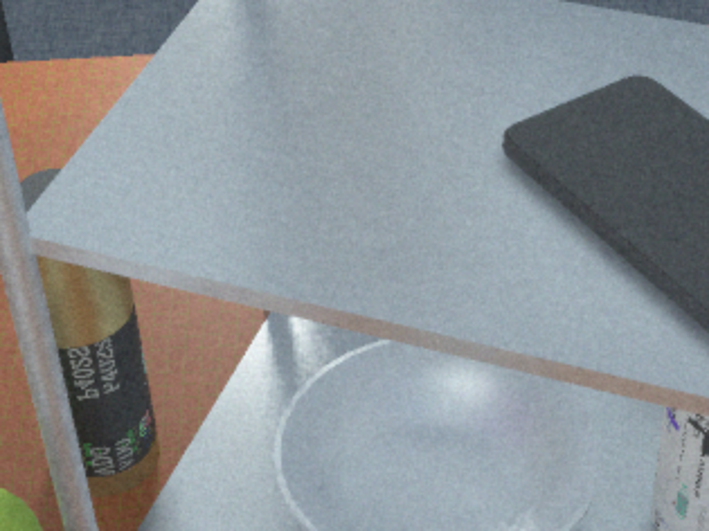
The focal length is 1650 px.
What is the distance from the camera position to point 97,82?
3.612ft

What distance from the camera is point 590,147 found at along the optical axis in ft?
2.08

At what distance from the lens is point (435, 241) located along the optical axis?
0.61m

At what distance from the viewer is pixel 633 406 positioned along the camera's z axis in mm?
849

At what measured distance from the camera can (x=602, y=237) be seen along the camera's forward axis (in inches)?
23.69

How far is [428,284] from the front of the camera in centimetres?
59.0

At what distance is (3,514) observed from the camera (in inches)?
29.49

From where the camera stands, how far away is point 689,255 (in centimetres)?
58.4

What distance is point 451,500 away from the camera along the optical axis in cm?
80.0
